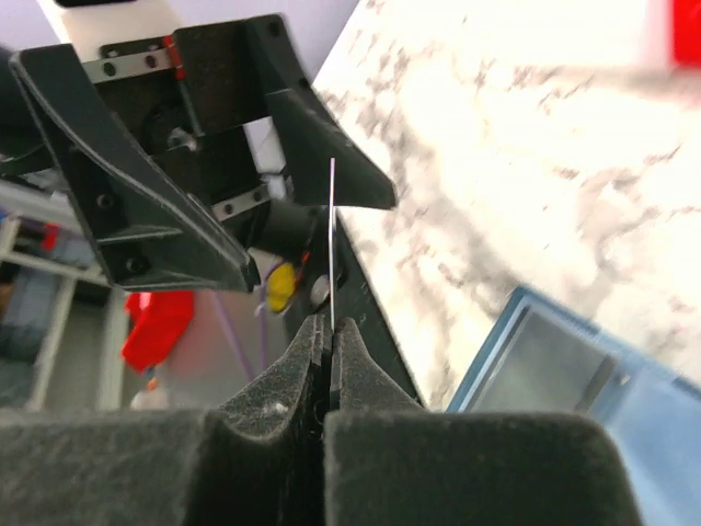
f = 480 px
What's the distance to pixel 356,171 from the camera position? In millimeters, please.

roughly 230 millimetres

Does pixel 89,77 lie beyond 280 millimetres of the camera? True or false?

false

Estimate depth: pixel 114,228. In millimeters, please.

roughly 205 millimetres

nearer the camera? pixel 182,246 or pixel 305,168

pixel 182,246

